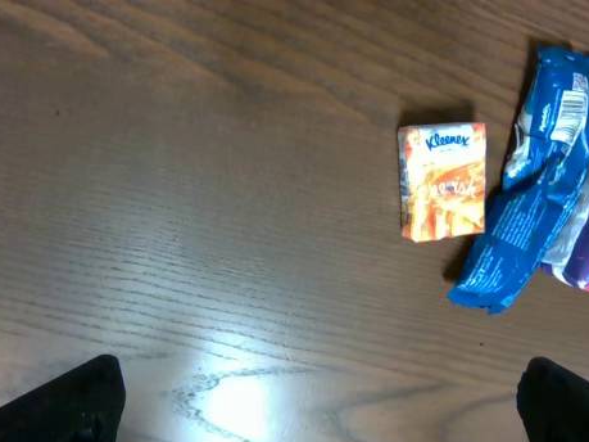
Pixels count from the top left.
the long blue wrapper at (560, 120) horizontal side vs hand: Right.
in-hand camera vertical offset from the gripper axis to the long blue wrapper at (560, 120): 1.9 cm up.
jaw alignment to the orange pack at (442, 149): 7.7 cm to the right and 0.4 cm up.
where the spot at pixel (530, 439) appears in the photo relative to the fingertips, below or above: Below.
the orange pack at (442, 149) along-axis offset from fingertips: 18.5 cm.
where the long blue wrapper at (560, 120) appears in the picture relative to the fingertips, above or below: Above.
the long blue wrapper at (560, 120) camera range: 26.8 cm.
